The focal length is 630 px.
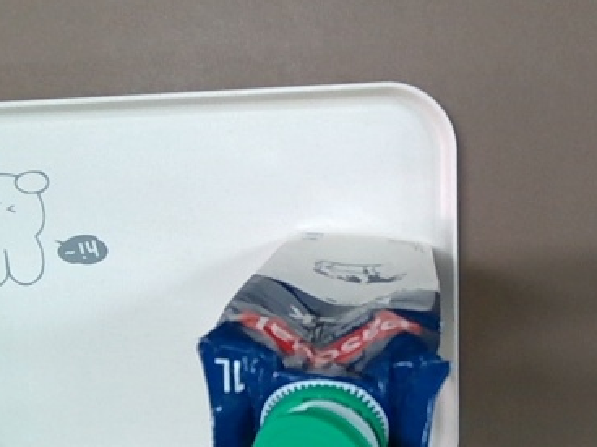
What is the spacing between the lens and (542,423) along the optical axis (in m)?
0.33

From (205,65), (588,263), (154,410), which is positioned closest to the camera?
(588,263)

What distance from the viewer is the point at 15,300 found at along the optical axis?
369 mm

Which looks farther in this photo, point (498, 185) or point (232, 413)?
point (498, 185)

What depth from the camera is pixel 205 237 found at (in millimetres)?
346

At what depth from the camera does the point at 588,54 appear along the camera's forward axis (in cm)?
30.6

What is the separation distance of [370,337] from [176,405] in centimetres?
22.2

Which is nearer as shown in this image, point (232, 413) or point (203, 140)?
point (232, 413)

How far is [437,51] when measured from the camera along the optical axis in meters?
0.32

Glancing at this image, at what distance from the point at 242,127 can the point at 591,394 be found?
235 millimetres

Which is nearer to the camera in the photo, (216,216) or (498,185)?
(498,185)

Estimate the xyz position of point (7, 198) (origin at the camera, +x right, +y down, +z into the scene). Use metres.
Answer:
(-0.159, -0.013, 0.363)

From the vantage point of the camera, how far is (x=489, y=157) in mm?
318

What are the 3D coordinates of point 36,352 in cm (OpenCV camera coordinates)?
(-15.0, 7.5, 37.1)

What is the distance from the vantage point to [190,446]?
0.36m

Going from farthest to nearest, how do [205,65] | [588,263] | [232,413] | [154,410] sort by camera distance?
[154,410] → [205,65] → [588,263] → [232,413]

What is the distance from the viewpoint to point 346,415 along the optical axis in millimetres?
142

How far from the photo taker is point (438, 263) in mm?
321

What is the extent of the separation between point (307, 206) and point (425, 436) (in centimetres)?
19.4

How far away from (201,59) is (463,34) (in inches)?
5.26

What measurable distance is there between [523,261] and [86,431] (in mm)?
268

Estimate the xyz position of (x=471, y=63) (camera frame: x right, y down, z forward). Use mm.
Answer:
(87, -80, 316)

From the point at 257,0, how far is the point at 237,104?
0.172ft
